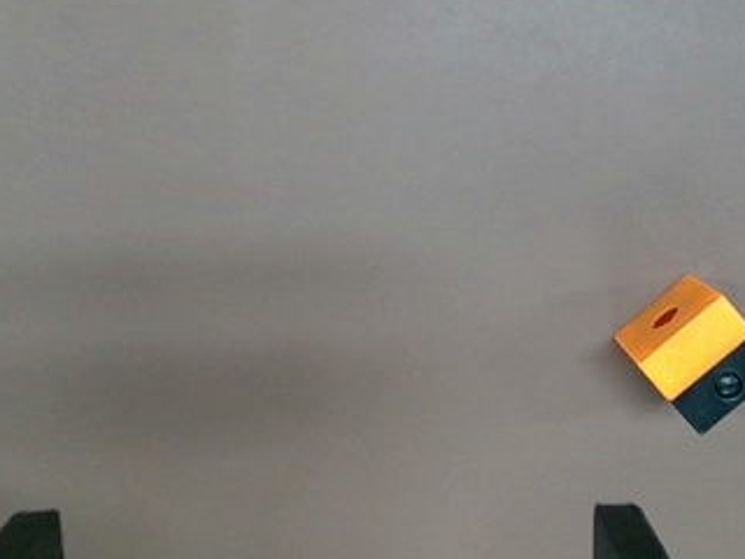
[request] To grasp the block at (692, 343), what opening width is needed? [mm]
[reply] 73
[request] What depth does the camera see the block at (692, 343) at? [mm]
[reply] 581
